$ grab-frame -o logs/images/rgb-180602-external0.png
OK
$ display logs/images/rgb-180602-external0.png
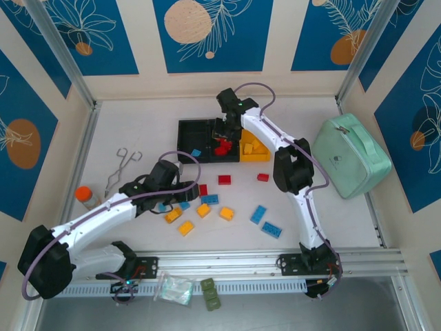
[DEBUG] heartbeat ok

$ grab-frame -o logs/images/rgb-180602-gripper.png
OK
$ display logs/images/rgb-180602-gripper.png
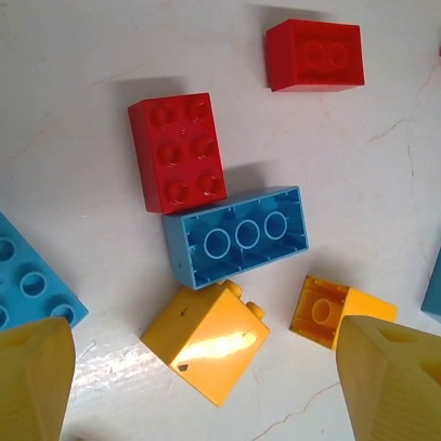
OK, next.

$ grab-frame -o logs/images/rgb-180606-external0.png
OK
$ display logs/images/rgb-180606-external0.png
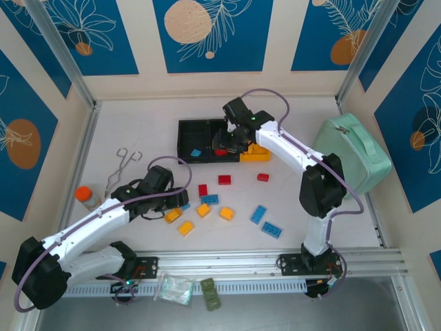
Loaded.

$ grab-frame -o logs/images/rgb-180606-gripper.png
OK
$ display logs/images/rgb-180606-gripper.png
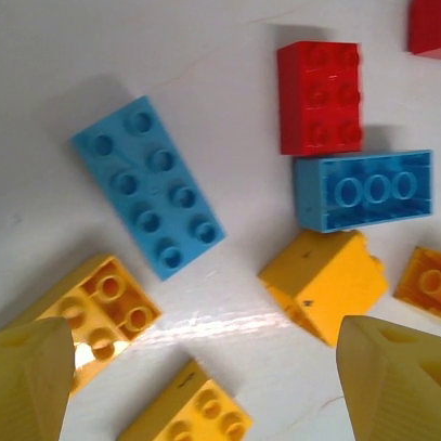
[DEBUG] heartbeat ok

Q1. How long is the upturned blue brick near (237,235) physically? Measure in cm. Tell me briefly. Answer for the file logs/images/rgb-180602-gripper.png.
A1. The longest side of the upturned blue brick near (237,235) is approximately 6.7 cm.

